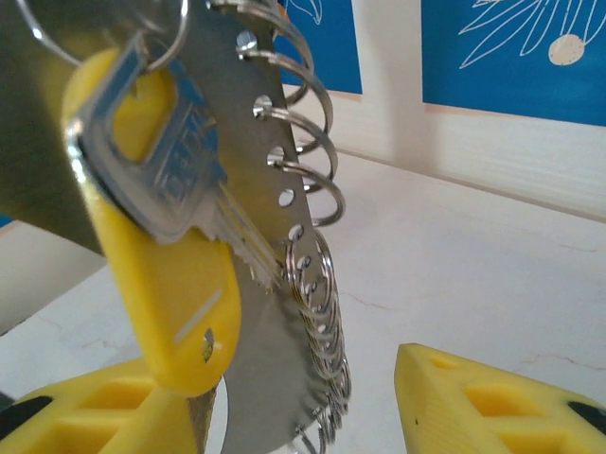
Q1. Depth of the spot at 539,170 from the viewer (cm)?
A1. 54.0

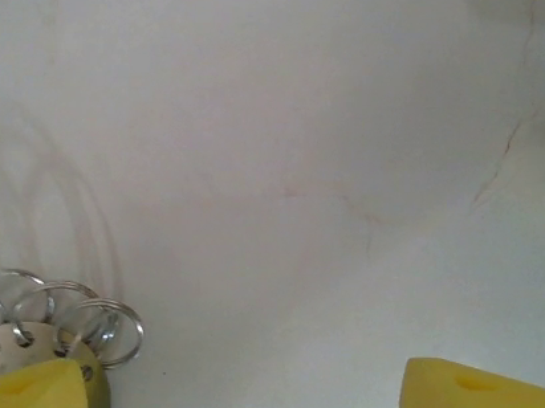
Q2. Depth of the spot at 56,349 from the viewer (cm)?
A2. 13.2

